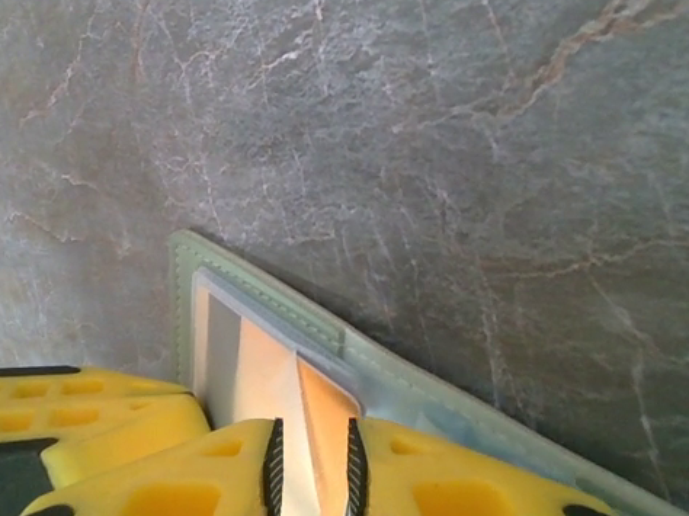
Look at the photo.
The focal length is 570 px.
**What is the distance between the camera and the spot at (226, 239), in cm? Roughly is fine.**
Depth: 13 cm.

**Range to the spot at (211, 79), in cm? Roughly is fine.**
12 cm, roughly.

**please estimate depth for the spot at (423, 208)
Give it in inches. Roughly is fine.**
It's roughly 4 in from the lens.

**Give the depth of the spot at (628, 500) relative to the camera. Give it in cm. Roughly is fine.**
Roughly 8 cm.

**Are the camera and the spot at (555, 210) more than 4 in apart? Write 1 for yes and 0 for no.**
0

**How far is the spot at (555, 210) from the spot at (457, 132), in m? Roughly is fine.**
It's about 0.02 m.

